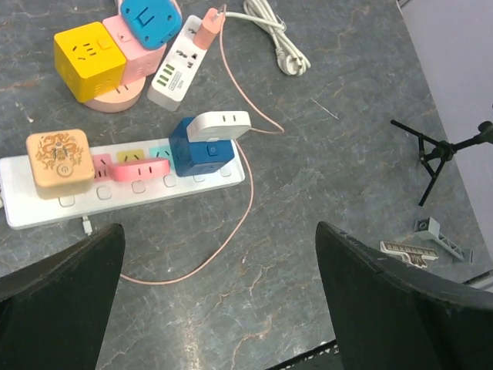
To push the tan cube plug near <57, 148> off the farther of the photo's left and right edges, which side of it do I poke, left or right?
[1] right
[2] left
[2] left

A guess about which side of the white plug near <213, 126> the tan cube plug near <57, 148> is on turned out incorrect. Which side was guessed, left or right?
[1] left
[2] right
[2] right

